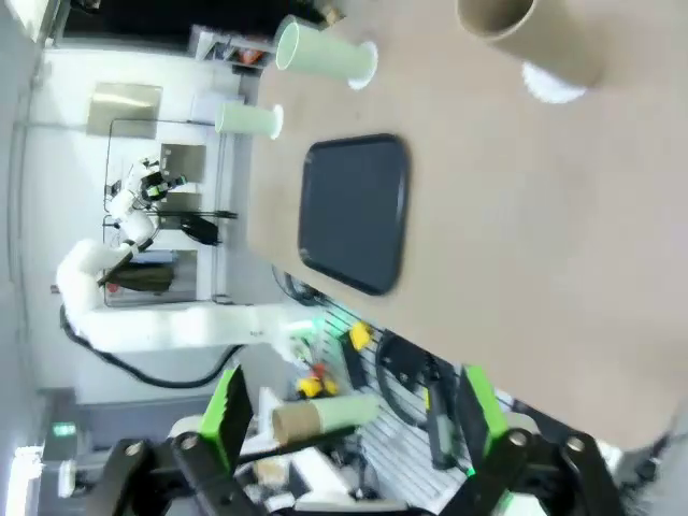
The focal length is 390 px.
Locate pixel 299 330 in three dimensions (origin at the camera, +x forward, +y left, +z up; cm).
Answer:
(110.1, 13.6, -17.2)

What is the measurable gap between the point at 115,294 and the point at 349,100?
13.210ft

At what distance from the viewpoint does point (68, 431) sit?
11.003ft

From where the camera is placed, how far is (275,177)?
101.0 cm

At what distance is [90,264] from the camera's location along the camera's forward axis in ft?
3.049

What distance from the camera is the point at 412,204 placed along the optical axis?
0.570 metres

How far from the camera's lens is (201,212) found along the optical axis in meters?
4.123

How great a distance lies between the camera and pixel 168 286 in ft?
12.830

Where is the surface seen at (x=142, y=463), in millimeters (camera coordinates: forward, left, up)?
(84, 54, -51)

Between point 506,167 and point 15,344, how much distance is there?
448.6cm

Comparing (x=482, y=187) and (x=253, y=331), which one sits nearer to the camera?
(x=482, y=187)

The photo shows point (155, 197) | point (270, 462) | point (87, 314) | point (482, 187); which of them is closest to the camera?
point (482, 187)

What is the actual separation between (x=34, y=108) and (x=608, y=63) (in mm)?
4619

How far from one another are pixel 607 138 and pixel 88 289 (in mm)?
1108

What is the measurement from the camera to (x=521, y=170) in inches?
16.08

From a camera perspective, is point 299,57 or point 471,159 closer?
point 471,159

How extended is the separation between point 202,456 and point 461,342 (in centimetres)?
45.2

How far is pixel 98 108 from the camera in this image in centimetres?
325.5

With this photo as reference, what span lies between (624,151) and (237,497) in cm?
40.9

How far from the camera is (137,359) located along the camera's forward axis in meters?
3.894

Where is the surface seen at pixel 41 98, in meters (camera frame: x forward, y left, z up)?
(2.879, 3.200, 1.802)

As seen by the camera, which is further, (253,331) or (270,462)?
(270,462)

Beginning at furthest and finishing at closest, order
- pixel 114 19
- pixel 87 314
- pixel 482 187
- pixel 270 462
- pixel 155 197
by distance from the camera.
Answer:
pixel 114 19
pixel 270 462
pixel 155 197
pixel 87 314
pixel 482 187
